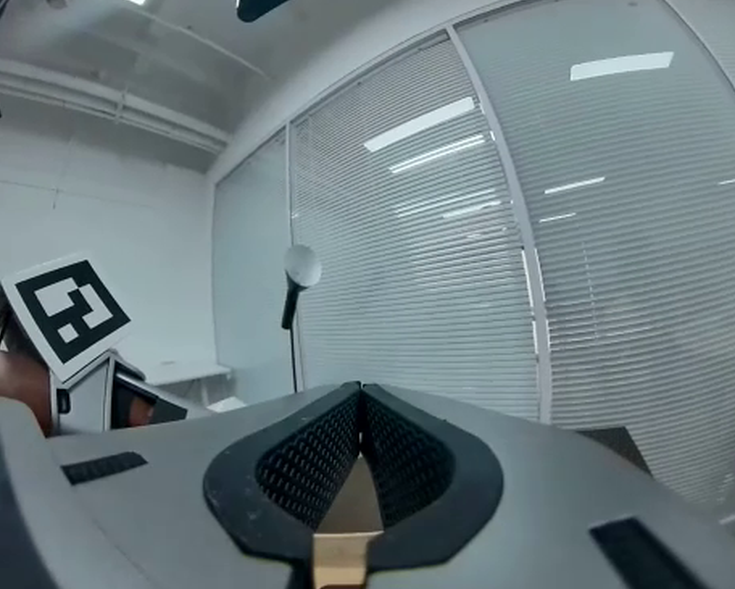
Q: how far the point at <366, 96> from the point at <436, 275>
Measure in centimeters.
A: 92.7 centimeters
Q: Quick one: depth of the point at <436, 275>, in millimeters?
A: 831 millimeters
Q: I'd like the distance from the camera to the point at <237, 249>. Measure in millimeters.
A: 1555 millimeters
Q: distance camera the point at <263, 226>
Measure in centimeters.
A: 138.2 centimeters
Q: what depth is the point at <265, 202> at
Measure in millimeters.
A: 1375 millimeters
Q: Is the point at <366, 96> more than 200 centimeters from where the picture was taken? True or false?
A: False
